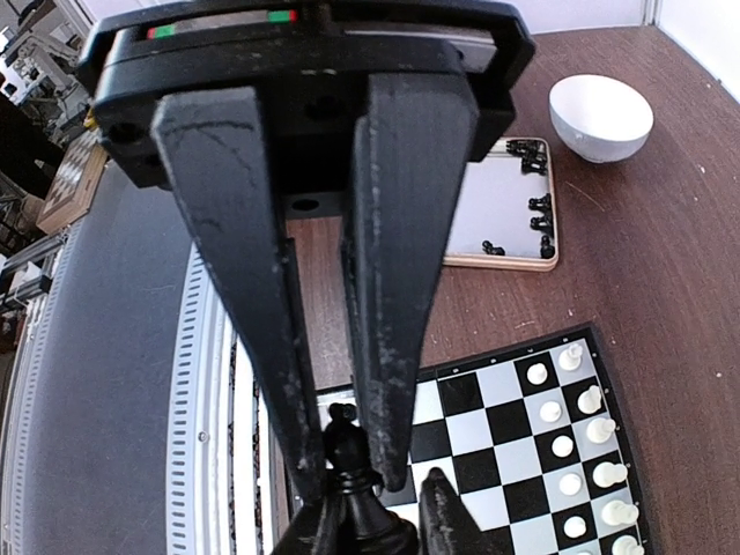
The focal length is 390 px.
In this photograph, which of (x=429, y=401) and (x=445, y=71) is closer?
(x=445, y=71)

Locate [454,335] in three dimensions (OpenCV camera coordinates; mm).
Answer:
(70, 54, 340)

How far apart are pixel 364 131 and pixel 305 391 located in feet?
0.146

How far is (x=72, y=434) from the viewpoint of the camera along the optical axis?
0.387 meters

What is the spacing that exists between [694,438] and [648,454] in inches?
1.86

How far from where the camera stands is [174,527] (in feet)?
0.991

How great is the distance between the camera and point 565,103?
0.380 metres

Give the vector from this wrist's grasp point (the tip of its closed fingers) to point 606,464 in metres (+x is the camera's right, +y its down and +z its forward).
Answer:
(0.168, 0.085, 0.140)

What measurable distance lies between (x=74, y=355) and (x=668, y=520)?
72.5 cm

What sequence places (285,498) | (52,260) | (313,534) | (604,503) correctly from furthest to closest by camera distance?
1. (52,260)
2. (285,498)
3. (604,503)
4. (313,534)

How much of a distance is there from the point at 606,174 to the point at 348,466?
0.431 m

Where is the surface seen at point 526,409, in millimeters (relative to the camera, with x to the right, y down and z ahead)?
(116, 104, 277)

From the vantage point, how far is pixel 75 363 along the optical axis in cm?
44.4

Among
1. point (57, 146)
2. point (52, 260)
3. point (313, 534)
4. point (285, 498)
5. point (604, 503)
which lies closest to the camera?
point (313, 534)

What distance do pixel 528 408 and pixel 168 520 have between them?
0.363m

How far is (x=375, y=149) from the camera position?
0.061m

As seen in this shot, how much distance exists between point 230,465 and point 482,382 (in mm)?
248

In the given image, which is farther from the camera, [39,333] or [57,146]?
[57,146]

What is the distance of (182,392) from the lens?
37.8 centimetres

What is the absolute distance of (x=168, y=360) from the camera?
403 millimetres

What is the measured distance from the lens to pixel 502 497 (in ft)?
0.814

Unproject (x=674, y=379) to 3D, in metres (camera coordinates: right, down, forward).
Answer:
(0.256, 0.090, 0.261)

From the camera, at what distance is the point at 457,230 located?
392 millimetres

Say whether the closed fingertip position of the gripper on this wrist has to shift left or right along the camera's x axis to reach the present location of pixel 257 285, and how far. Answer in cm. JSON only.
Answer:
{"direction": "left", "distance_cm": 2.0}

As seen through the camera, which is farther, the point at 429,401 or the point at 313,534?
the point at 429,401

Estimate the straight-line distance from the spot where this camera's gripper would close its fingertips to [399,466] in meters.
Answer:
0.028

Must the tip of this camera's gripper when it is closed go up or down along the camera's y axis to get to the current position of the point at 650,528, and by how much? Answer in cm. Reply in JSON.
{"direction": "down", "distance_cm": 13.5}
